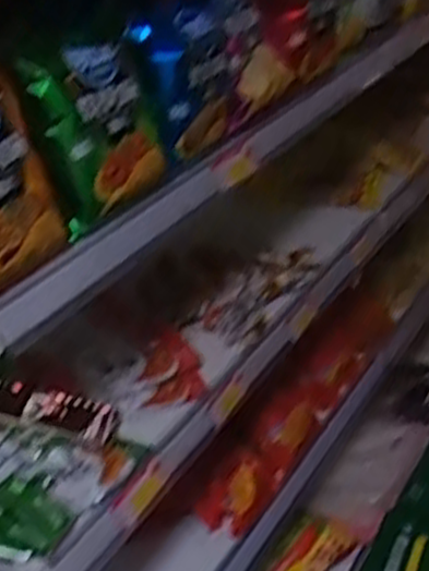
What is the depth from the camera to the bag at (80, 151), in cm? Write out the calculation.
Edge pixels: (26, 46), (94, 225)
True span parallel to the image plane ≈ 18.5 cm
Span in pixels = √((94 - 26)² + (225 - 46)²) = 191 px
Focal length ≈ 850 px
Depth = focal length · true span / span in pixels = 850 · 18.5 / 191 = 82.3 cm
